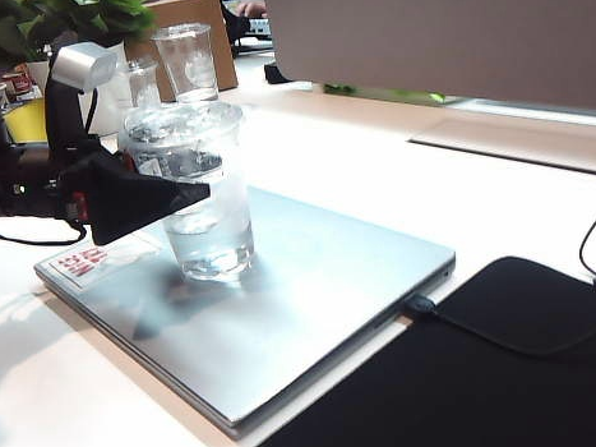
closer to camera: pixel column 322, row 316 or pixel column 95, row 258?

pixel column 322, row 316

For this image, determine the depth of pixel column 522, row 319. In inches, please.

15.1 inches

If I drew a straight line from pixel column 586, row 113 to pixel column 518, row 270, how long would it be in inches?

15.1 inches

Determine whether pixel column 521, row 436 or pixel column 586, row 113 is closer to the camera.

pixel column 521, row 436

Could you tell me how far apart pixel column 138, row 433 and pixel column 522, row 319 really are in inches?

10.2 inches

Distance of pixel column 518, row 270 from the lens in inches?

17.2 inches

